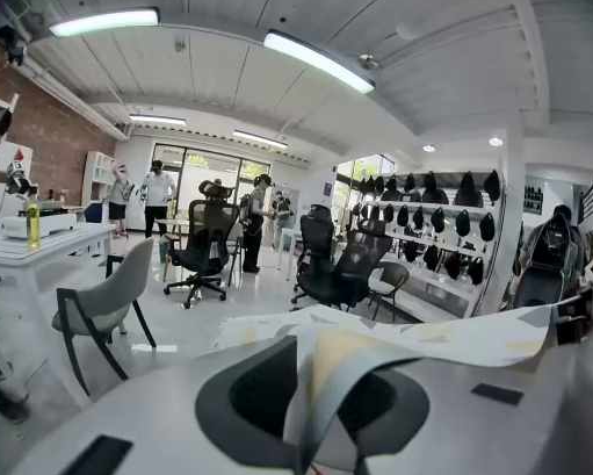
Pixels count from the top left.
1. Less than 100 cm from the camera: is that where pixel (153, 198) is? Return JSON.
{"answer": false}
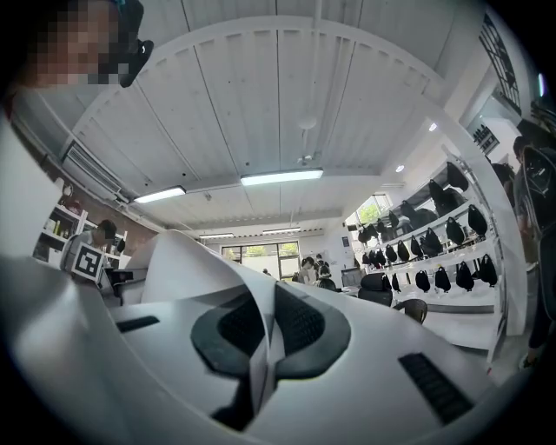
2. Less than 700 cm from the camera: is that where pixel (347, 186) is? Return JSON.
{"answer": true}
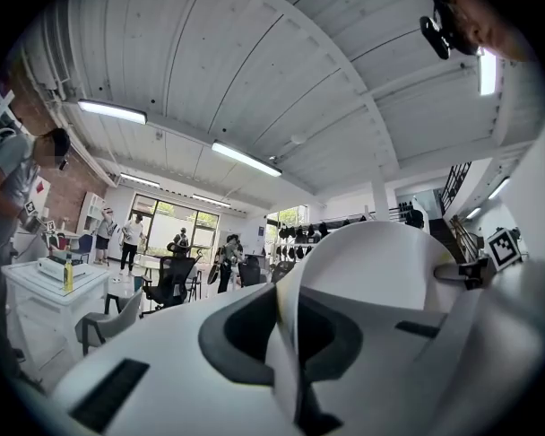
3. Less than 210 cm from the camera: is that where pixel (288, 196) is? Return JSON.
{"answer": false}
